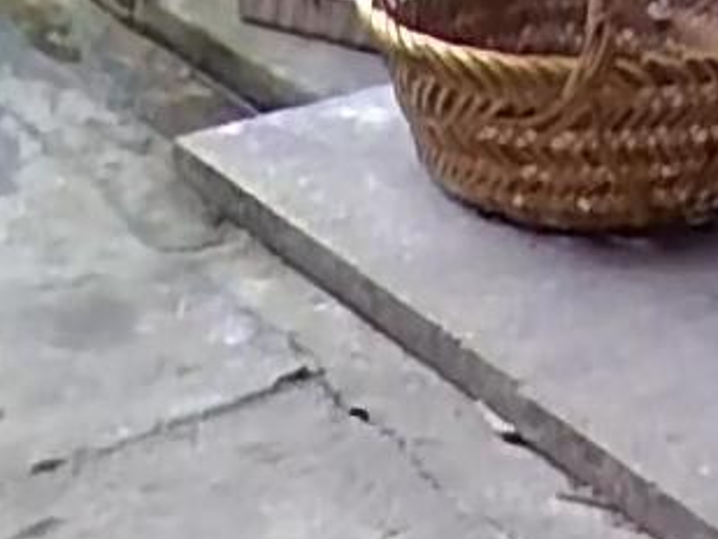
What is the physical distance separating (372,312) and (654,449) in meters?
0.364

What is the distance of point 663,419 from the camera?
1.146 meters

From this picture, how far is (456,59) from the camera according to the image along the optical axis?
51.21 inches

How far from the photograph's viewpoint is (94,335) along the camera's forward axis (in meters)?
1.363

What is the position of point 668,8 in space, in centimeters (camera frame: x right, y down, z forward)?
(36.9, -31.6, 172.0)

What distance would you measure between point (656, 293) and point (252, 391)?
1.243 feet

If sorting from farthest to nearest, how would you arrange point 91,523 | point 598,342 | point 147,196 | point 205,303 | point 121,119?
point 121,119 → point 147,196 → point 205,303 → point 598,342 → point 91,523

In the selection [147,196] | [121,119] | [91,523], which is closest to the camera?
[91,523]

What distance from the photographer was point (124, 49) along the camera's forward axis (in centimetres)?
227.7

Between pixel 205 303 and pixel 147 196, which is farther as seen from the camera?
pixel 147 196

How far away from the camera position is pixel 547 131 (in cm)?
137.0

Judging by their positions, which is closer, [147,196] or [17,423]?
[17,423]

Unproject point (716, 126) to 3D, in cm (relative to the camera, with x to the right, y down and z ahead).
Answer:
(34.2, -13.8, 137.1)

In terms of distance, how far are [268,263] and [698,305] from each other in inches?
17.73

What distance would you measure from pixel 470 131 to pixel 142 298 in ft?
1.123

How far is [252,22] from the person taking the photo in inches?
84.33

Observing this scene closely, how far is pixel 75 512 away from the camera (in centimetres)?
113.0

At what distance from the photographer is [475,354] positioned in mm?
1286

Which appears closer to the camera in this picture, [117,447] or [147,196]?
[117,447]

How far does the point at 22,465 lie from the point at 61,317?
227mm

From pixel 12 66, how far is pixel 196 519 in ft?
3.148

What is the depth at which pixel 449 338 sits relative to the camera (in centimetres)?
130.2

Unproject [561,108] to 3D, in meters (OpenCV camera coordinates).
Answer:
(0.186, -0.150, 1.341)
